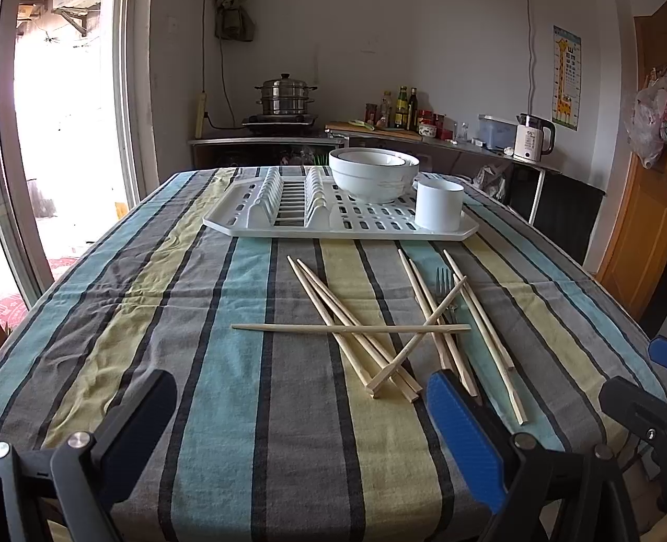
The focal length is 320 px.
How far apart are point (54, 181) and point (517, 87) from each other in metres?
3.461

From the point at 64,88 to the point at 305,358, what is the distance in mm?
2767

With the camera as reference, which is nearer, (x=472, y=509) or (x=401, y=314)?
(x=472, y=509)

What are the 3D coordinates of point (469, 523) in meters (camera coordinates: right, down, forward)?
(0.087, 0.148, 0.135)

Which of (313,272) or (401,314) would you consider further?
(313,272)

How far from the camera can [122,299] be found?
0.270 m

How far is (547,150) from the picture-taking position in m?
1.262

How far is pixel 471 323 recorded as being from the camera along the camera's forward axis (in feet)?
0.912

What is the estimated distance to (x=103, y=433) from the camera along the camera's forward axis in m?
0.058

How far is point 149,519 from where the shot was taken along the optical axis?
0.110 meters

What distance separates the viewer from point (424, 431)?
0.179 metres

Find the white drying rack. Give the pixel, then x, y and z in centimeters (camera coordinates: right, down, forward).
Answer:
(341, 228), at (1.0, -5.6, 42.6)

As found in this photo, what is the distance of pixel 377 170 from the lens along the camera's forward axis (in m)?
0.469

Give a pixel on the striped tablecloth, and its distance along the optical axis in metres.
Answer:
(222, 393), 0.194 metres

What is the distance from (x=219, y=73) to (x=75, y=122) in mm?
1290

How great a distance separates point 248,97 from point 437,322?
1.850 meters

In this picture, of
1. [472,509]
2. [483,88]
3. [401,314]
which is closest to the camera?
[472,509]

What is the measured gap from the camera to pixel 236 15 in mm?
1326

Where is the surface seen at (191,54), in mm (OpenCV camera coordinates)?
(-639, -1040, 1159)
